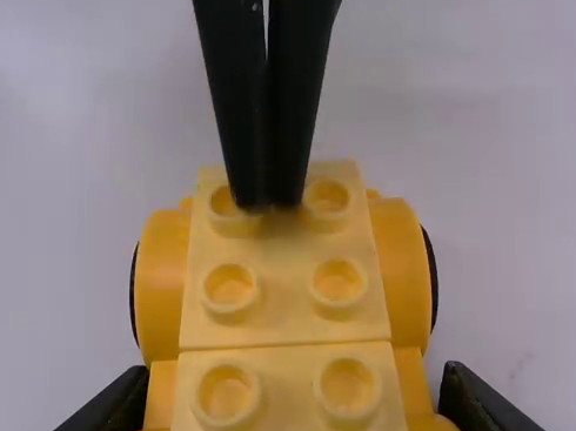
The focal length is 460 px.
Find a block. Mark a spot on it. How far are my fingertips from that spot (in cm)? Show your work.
Where the fingertips would meet: at (296, 391), depth ≈ 9.5 cm
Block: at (280, 422), depth ≈ 6.0 cm
Forward = object depth − fingertip depth = 6.0 − 9.5 = -3.5 cm
Right of the fingertips ≈ -0.2 cm
Down from the fingertips ≈ -0.9 cm
Straight-line distance = √(forward² + right² + down²) = √((-3.5)² + (-0.2)² + (-0.9)²) = 3.6 cm
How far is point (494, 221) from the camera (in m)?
0.132
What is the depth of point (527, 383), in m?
0.105
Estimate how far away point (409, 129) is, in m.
0.154
